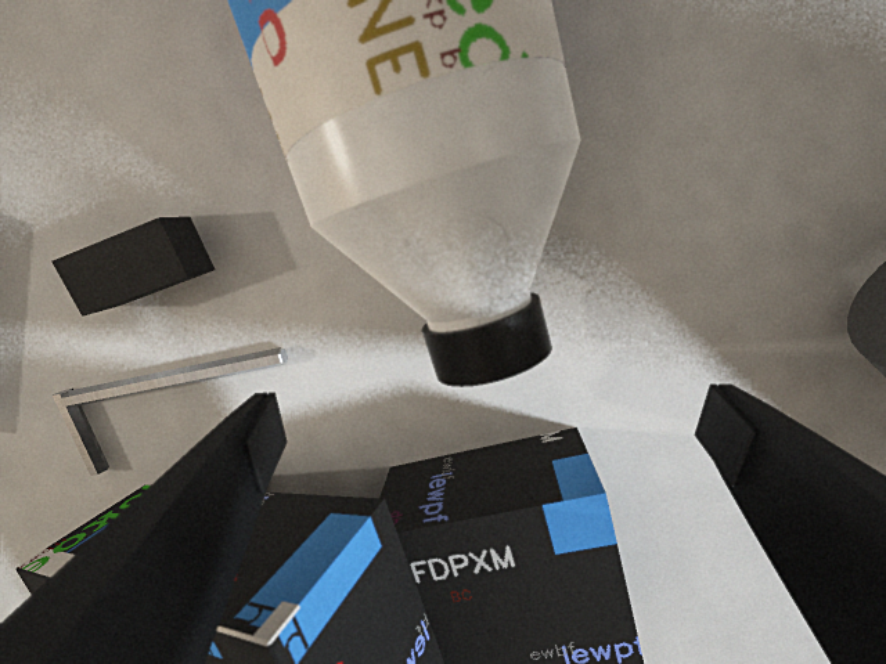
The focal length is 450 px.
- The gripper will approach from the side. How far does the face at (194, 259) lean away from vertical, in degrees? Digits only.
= 0
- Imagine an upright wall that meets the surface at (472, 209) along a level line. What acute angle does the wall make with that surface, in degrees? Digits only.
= 55
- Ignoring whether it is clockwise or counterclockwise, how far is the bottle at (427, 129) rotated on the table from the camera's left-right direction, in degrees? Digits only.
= 73
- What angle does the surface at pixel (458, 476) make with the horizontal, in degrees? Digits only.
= 90
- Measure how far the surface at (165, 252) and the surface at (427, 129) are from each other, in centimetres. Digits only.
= 10
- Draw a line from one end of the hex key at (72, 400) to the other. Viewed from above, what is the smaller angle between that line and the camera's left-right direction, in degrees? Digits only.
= 13
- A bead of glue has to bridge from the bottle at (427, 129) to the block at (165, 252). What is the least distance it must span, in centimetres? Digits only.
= 5
